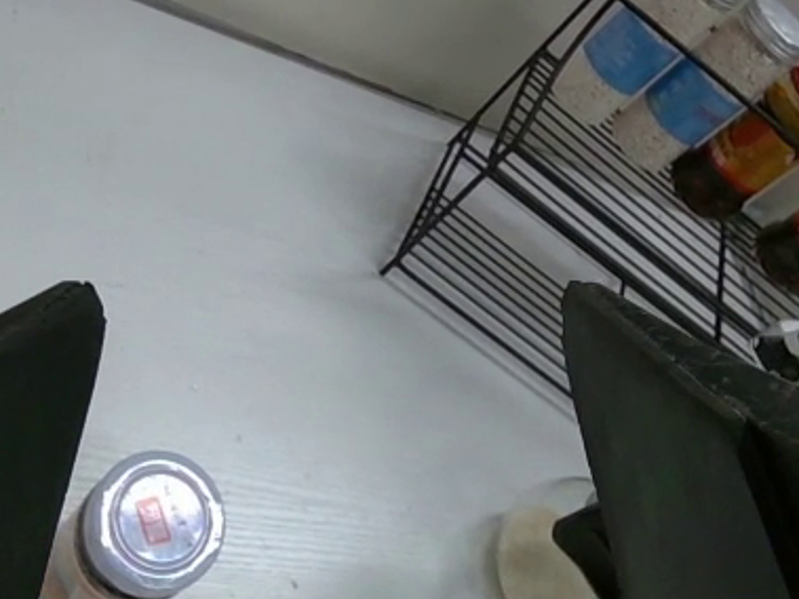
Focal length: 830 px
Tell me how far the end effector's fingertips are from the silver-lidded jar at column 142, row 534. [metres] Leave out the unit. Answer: 0.247
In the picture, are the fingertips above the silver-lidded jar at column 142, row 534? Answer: yes
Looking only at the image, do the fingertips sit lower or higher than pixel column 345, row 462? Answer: higher
